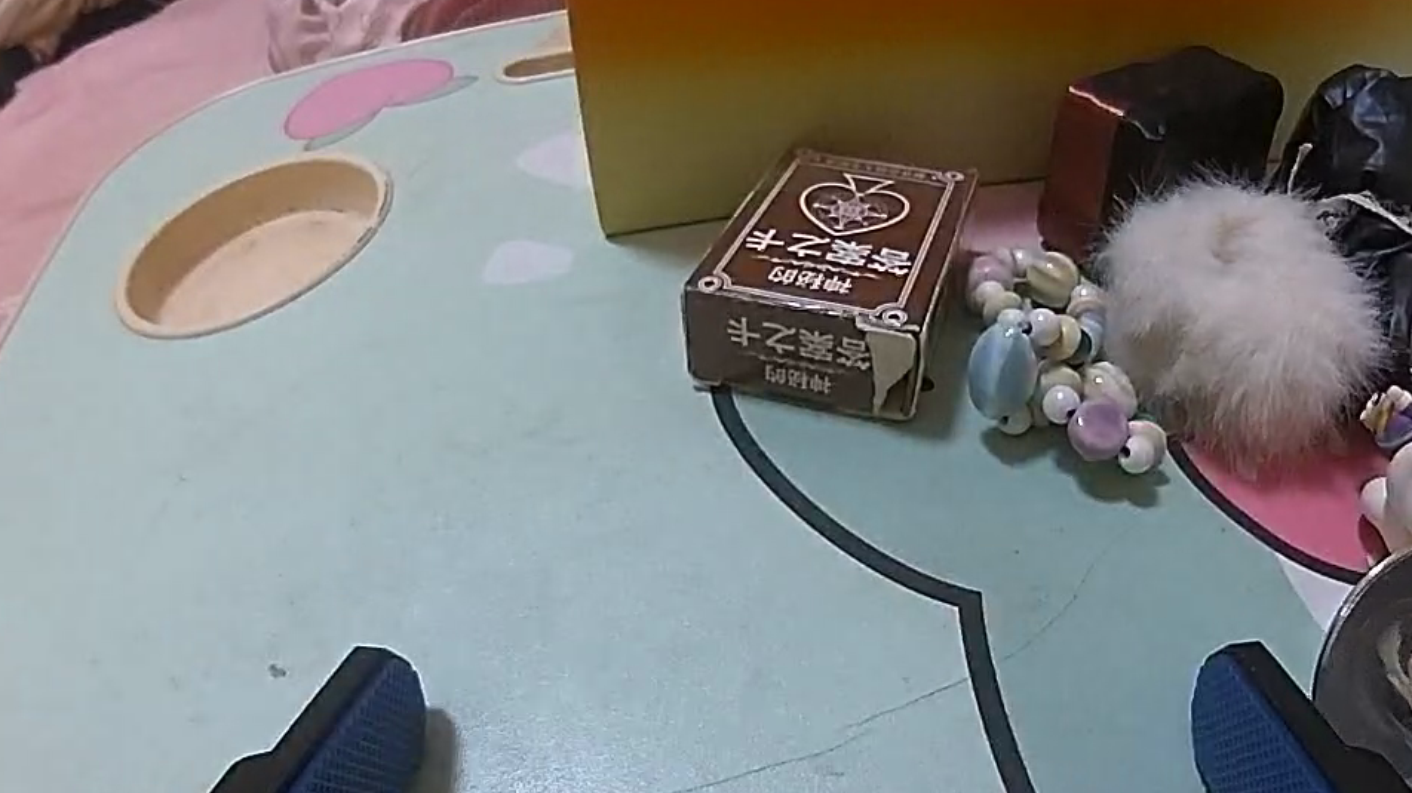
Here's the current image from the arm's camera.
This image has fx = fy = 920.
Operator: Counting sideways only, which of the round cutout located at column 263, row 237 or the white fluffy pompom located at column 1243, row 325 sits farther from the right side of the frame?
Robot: the round cutout
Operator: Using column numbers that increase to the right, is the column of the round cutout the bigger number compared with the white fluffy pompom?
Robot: no
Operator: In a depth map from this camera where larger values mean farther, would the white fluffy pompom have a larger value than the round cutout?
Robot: no
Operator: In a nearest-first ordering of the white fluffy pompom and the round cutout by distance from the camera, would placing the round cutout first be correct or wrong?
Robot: wrong
